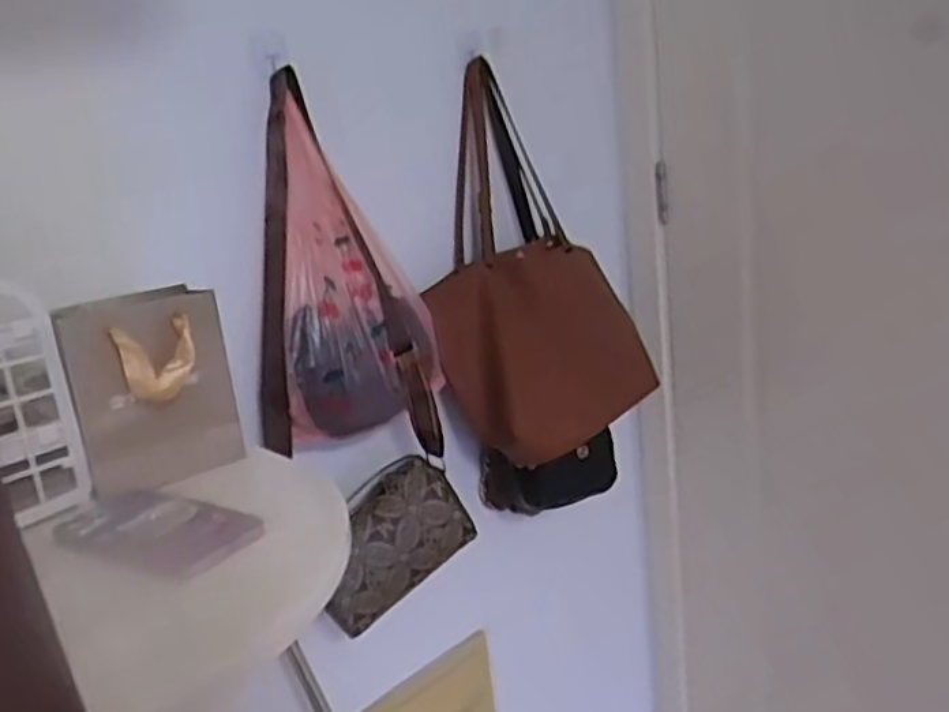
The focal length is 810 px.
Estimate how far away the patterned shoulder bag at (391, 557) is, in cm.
105.4
